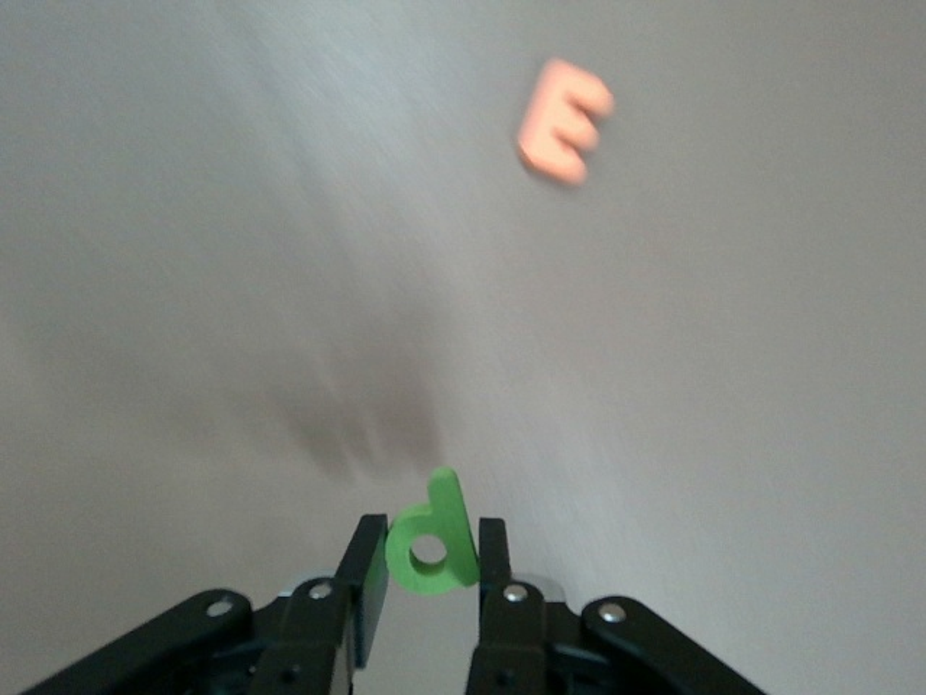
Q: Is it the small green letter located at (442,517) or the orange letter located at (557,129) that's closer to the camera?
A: small green letter
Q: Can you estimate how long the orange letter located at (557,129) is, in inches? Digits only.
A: 1.4
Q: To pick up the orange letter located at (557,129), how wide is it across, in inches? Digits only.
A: 0.9
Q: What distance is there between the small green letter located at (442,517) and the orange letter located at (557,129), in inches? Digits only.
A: 5.0
